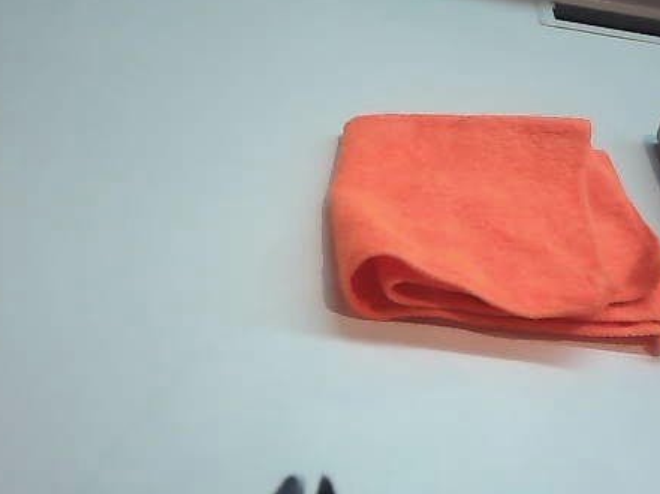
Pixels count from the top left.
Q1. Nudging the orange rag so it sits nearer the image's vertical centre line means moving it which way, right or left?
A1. Left

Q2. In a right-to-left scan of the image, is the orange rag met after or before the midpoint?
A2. Before

